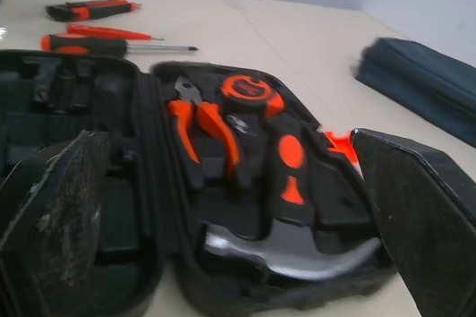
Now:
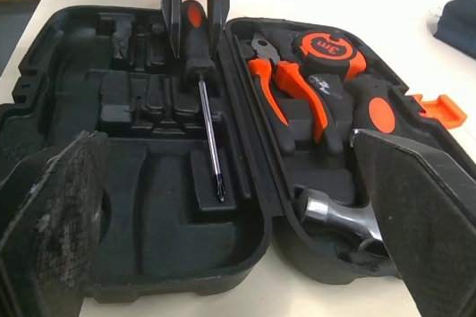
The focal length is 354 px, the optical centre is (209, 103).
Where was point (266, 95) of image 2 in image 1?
[181, 134]
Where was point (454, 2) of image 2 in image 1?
[370, 48]
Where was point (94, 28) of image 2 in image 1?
[17, 71]
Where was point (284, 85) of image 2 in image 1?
[202, 125]
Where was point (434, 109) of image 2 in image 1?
[342, 144]
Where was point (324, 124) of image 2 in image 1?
[235, 161]
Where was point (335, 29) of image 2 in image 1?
[257, 72]
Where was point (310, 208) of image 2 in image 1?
[209, 243]
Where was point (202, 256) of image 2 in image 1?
[96, 300]
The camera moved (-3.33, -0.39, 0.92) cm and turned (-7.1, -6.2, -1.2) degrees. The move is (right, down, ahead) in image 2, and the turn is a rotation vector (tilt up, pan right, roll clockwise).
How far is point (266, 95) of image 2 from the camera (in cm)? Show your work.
In image 1: (181, 134)
Lens distortion: small
Without the rotation = (181, 134) rotated by (7.1, 6.2, 1.2) degrees = (219, 90)
Disparity in x = 219 - 266 = -47 px
Pixels from centre = 219 - 209 = 10 px
Depth = (focal length * move right - pixels from centre * move ahead) / disparity = (354 * (-3.33) - 10 * 0.92) / (-47) = (-1178.82 - 9.2) / (-47) = -1188.02 / (-47) = 25.3 cm
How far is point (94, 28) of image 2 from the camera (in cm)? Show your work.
In image 1: (17, 71)
Lens distortion: small
Without the rotation = (17, 71) rotated by (7.1, 6.2, 1.2) degrees = (62, 25)
Disparity in x = 62 - 94 = -32 px
Pixels from centre = 62 - 209 = -147 px
Depth = (focal length * move right - pixels from centre * move ahead) / disparity = (354 * (-3.33) - (-147) * 0.92) / (-32) = (-1178.82 - (-135.24)) / (-32) = -1043.58 / (-32) = 32.6 cm
